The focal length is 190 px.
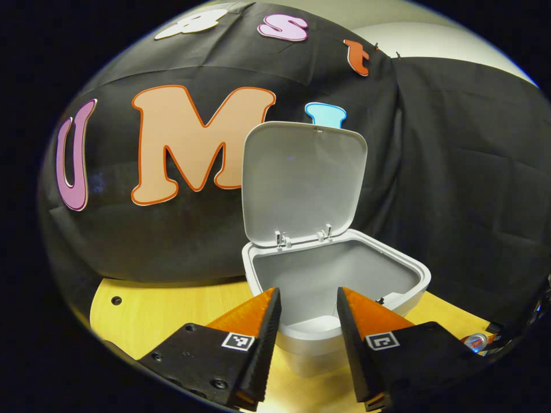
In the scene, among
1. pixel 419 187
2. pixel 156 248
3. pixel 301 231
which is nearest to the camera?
pixel 301 231

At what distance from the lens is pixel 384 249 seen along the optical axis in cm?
22.4

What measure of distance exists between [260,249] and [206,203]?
9.37 inches

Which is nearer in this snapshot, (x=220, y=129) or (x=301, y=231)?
(x=301, y=231)

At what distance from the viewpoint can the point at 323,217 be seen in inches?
10.83

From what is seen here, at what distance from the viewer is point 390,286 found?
210 millimetres

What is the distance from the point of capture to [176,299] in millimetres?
404

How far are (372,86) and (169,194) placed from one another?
80.2 centimetres

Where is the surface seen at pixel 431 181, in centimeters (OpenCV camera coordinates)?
(51.2, -10.0, 44.2)

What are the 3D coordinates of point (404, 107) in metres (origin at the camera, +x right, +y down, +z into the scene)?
(0.491, -0.467, 0.497)

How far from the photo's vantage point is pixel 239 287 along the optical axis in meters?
0.491

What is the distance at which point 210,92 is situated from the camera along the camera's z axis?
0.330 metres

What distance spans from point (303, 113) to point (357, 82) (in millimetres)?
309

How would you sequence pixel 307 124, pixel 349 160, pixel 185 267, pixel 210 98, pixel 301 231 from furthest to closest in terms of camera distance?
pixel 185 267
pixel 210 98
pixel 301 231
pixel 349 160
pixel 307 124

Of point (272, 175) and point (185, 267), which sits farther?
point (185, 267)

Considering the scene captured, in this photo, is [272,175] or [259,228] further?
[259,228]

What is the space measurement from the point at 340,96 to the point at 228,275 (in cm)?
73.0

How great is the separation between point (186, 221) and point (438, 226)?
0.797 metres

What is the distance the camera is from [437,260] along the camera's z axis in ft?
1.584

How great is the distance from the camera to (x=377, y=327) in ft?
0.206

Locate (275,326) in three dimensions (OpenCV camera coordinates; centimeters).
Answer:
(-0.5, 8.6, 9.4)

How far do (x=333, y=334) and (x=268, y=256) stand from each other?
172 mm

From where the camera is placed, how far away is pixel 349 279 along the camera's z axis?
0.305 meters
